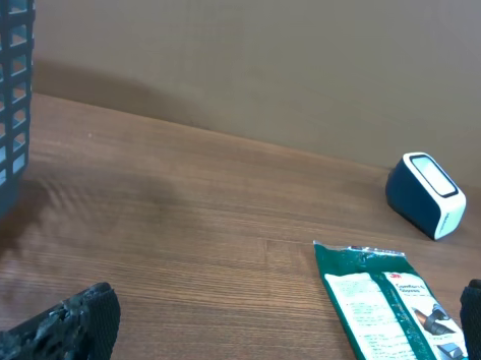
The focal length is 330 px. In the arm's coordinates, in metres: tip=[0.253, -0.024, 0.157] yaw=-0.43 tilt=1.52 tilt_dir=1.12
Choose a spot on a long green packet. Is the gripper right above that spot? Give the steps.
Long green packet: at (392, 304)
Going straight down, the gripper lands: below the picture
Gap right in the picture ~ 0.152 m
Gap up in the picture ~ 0.160 m
Picture right, in the arm's axes = (cos(yaw), sin(yaw)) = (cos(-0.43), sin(-0.43)) = (0.909, -0.417)
Picture up, in the arm's axes = (-sin(yaw), cos(yaw)) = (0.417, 0.909)
Move = gap right * picture right + gap up * picture up = 0.152 * (0.909, -0.417) + 0.160 * (0.417, 0.909) = (0.205, 0.082) m
Target = tip + move = (0.253, -0.024) + (0.205, 0.082) = (0.458, 0.058) m
Length of the move = sqrt(0.205**2 + 0.082**2) = 0.221 m
Lined up (within 0.02 m)? 0.221 >= 0.02, so no
